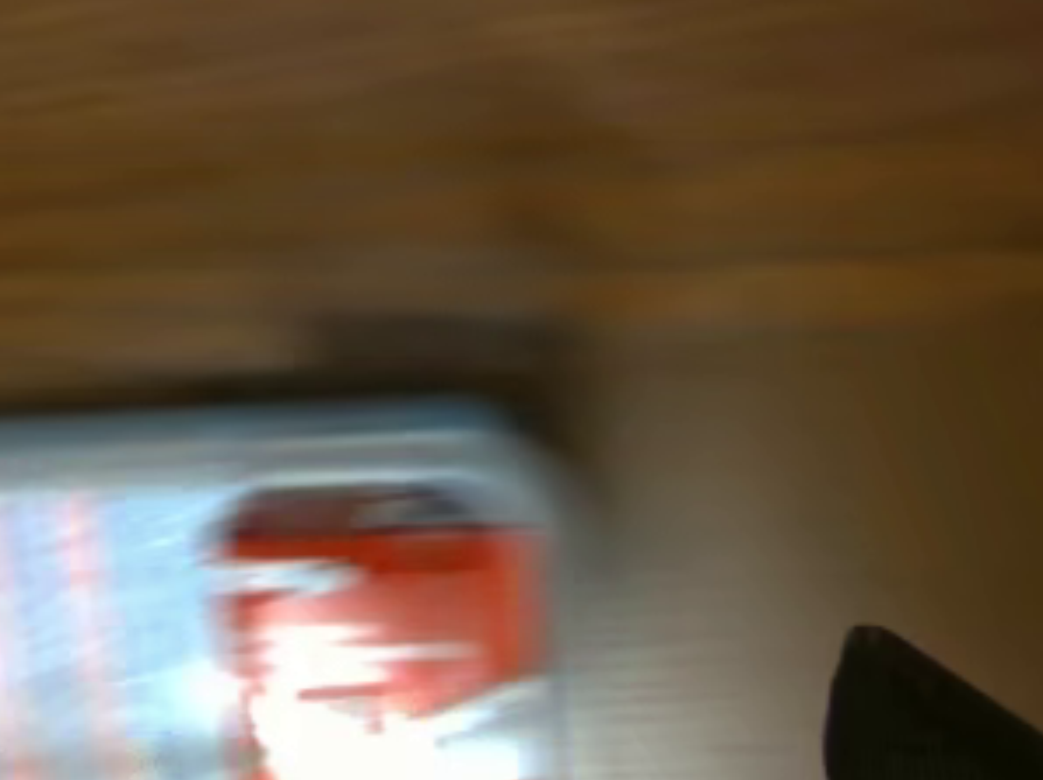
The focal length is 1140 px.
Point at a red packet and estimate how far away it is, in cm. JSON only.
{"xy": [386, 613], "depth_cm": 24.2}
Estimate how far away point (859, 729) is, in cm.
9.1
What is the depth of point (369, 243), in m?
0.298
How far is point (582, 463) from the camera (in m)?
0.297
